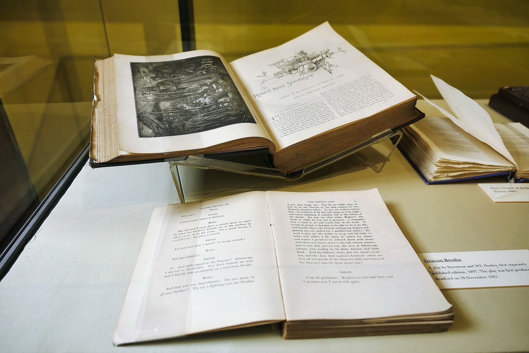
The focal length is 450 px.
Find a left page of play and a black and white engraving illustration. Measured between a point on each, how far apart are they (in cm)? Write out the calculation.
Left page of play: pixel (204, 271), depth ≈ 36.7 cm
Black and white engraving illustration: pixel (185, 97), depth ≈ 48.4 cm
Gap across the image ≈ 16.6 cm
Depth gap = 48.4 - 36.7 = 11.7 cm
Total distance = sqrt(gap across the image^2 + depth gap^2) = sqrt(16.6^2 + 11.7^2) = 20.3 cm
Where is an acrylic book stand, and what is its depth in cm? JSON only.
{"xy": [264, 175], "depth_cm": 46.1}
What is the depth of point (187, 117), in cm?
45.1
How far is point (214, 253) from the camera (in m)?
0.380
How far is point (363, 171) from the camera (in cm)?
52.4
